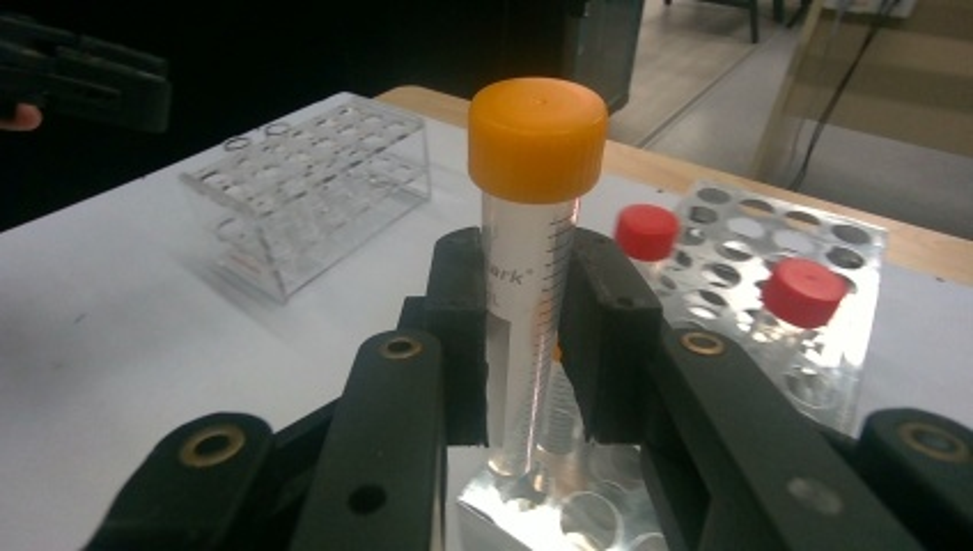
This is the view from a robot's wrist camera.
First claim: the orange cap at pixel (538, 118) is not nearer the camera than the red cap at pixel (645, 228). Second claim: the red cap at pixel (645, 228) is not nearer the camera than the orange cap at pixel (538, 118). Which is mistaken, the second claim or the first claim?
the first claim

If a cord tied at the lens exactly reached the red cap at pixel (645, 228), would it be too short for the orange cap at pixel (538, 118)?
no

